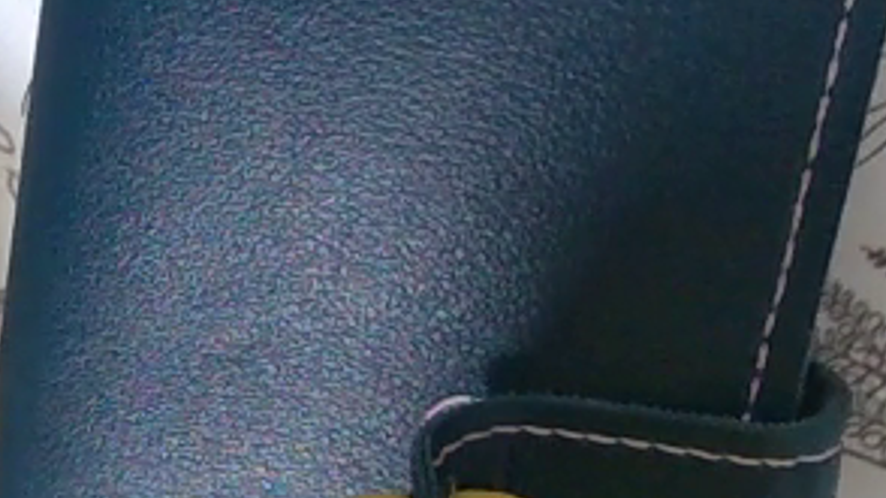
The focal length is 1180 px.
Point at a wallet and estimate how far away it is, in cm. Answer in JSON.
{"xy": [444, 137], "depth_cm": 10.0}
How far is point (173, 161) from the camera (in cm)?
10.9
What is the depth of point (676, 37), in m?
0.094
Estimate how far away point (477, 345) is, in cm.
10.1
